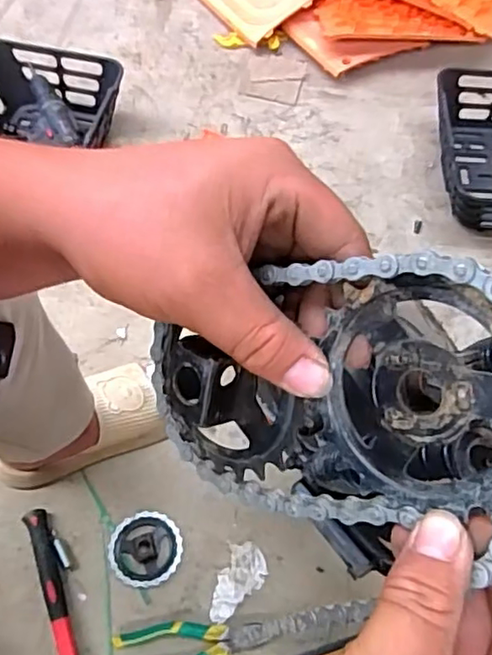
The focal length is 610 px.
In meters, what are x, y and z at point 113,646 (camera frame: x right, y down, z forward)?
(-0.158, 0.379, 0.712)

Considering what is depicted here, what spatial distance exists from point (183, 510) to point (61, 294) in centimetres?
37.6

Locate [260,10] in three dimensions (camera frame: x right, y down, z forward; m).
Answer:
(0.029, -0.621, 1.207)

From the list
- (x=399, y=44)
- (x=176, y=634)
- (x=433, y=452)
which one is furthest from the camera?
(x=399, y=44)

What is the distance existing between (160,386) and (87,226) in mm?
98

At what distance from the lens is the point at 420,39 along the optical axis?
114.4 centimetres

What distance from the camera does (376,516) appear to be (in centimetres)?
21.4

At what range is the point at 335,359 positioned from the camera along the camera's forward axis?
0.719ft

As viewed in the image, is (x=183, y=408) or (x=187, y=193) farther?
(x=183, y=408)

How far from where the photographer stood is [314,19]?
3.841ft

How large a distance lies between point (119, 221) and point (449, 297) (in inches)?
4.35

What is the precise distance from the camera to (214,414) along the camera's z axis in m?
0.238

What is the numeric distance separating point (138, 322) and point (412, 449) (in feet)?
2.421

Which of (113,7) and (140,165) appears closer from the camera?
(140,165)

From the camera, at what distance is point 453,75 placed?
3.452ft

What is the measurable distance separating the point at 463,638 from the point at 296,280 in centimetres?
13.7

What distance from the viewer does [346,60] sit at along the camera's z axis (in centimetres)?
114.6

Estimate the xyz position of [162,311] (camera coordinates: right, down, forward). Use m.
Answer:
(-0.029, -0.006, 0.210)

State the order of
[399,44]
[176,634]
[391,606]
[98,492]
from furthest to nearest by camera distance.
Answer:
[399,44] → [98,492] → [176,634] → [391,606]

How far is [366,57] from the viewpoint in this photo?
1153mm

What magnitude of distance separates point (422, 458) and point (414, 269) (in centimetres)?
6.5

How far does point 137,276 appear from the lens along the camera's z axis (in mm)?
203
